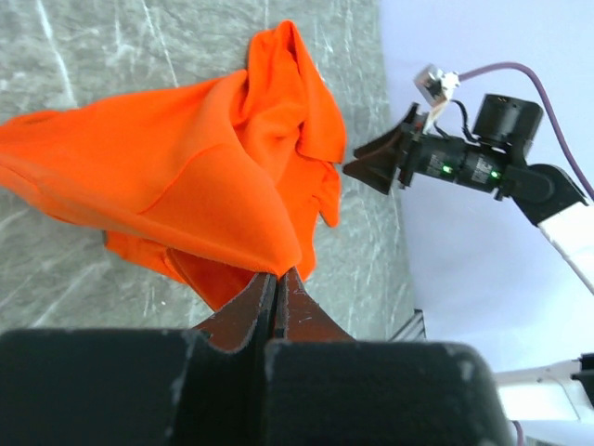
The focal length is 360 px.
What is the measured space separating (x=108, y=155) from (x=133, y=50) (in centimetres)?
12.8

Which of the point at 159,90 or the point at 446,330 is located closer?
the point at 159,90

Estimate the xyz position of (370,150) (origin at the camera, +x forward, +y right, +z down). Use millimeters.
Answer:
(562, 116, -116)

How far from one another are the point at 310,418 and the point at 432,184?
82.1 cm

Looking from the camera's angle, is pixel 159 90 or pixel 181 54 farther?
pixel 181 54

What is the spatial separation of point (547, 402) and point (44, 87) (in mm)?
636

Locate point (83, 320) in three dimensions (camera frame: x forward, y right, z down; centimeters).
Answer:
(31.1, -18.3, 8.2)

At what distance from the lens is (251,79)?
1.473 ft

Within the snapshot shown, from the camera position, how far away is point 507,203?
0.71 meters

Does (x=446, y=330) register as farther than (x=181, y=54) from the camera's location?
Yes

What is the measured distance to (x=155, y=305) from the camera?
14.23 inches

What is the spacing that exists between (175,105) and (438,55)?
0.59 metres

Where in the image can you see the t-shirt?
[186, 177]

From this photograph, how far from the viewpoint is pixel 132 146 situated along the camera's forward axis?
31.0 centimetres

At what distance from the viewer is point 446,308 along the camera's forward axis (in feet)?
2.72

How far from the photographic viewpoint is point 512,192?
427 mm

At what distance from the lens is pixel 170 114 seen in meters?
0.35

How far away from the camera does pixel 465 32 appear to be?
690 mm
